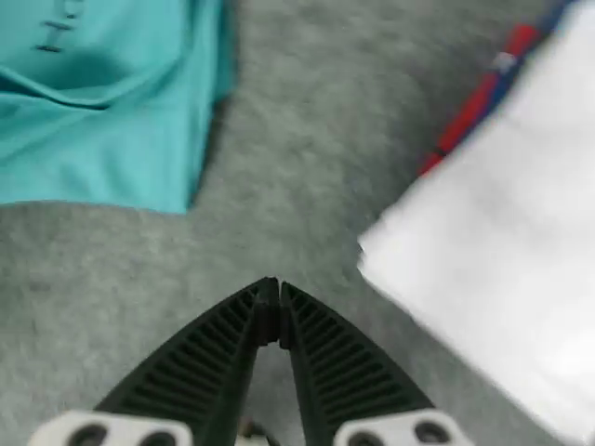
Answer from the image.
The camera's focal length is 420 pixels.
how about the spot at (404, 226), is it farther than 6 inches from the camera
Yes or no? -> yes
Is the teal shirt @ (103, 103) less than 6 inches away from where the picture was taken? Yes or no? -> no
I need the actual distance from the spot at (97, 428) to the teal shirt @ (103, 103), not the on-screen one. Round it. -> 7 inches
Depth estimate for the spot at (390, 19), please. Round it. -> 10 inches
